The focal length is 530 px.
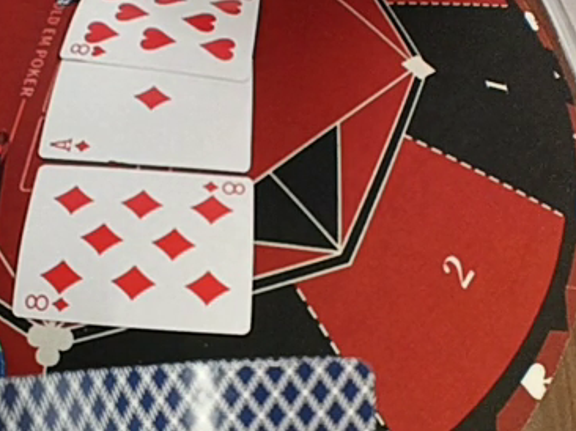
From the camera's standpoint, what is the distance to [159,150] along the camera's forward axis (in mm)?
202

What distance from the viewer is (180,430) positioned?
0.211ft

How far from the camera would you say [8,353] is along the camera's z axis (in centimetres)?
15.9

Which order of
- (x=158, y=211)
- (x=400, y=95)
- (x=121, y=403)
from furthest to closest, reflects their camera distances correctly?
(x=400, y=95), (x=158, y=211), (x=121, y=403)

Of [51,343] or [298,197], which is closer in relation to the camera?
[51,343]

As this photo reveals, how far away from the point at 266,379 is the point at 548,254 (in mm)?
193

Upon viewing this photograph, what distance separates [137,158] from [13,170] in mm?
50

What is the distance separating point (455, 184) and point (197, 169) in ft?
0.364

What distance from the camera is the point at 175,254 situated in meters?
0.186

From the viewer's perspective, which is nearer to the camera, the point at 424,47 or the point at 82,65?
the point at 82,65

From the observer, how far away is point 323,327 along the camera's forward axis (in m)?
0.187

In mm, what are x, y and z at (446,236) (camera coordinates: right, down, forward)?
(66, 8, 213)

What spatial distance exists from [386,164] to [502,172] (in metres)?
0.060

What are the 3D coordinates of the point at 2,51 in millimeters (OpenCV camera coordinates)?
(-129, -78, 210)

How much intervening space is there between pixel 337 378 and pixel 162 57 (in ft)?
0.598

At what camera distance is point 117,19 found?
22.5 cm

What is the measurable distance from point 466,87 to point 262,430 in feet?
0.743

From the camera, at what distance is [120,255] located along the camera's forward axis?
18.1cm

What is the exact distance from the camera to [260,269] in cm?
19.1

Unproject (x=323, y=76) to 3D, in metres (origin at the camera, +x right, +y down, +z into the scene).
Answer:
(0.017, -0.063, 0.236)

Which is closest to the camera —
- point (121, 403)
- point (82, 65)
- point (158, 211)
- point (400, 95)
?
point (121, 403)

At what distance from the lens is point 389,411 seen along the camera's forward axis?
178 mm

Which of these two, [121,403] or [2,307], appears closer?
[121,403]
